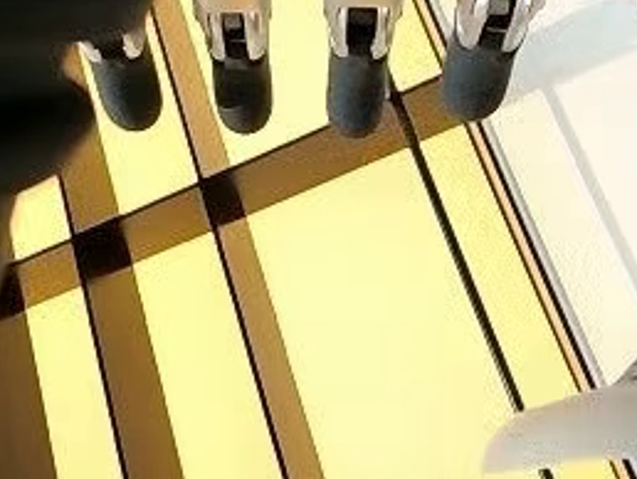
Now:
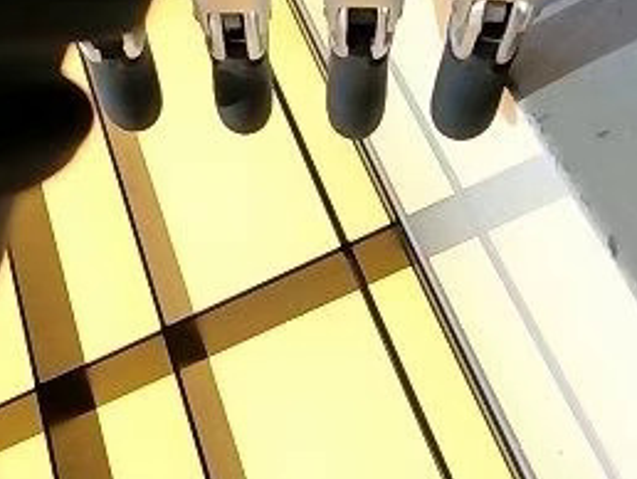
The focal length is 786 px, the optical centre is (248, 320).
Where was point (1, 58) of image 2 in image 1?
on the gripper
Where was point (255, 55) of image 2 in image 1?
on the gripper
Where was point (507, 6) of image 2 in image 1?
on the gripper
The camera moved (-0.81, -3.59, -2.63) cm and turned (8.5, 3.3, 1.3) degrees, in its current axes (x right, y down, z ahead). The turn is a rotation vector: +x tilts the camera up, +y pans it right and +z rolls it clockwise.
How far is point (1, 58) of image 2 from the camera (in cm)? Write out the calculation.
In image 1: it moves with the camera, so can't triangulate
Depth ≈ 5.8 cm
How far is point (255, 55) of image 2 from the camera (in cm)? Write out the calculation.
In image 1: it moves with the camera, so can't triangulate
Depth ≈ 15.1 cm
